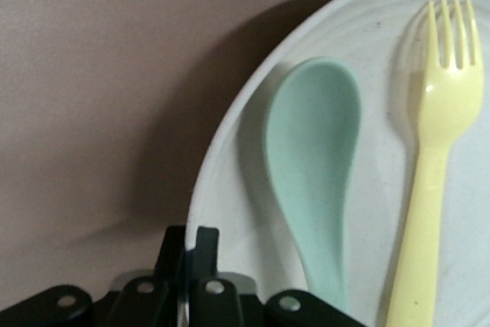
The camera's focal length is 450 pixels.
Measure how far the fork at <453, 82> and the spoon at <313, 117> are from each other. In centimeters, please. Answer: 6.1 cm
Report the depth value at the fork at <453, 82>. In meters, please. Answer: 0.174 m
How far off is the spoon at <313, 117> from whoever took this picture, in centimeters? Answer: 15.8 cm
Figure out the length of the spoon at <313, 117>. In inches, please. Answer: 2.9 in
